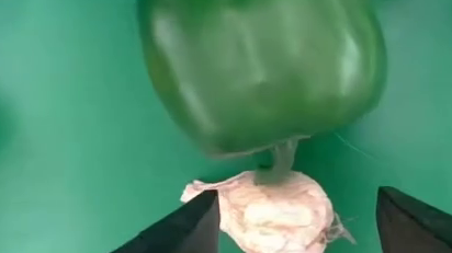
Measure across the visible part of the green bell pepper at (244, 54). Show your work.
Real size: about 7.1 cm
Edges: (144, 54), (384, 54)
Size in the image = 384 - 144 = 240 px
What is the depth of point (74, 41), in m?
0.185
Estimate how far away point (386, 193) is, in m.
0.101
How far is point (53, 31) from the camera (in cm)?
18.7
